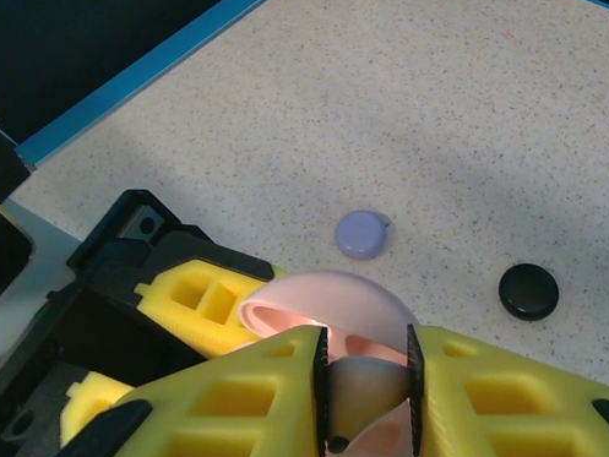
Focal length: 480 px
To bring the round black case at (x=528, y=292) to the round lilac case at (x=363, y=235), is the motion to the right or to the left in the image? left
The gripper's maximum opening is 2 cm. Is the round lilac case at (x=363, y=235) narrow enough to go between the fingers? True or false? False
